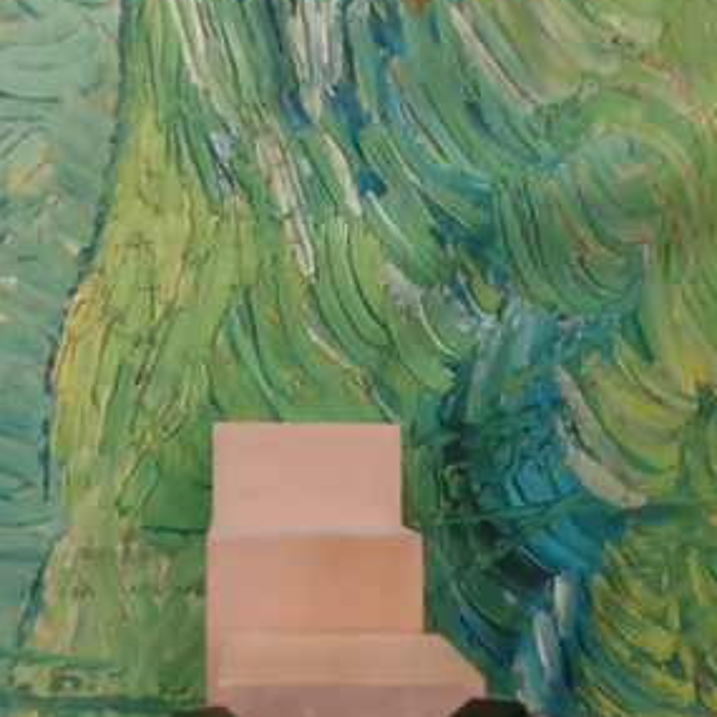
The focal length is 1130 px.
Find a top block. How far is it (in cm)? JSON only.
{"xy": [300, 474], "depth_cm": 35.8}
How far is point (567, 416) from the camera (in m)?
0.430
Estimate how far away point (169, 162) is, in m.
0.415
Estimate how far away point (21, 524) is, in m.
0.404
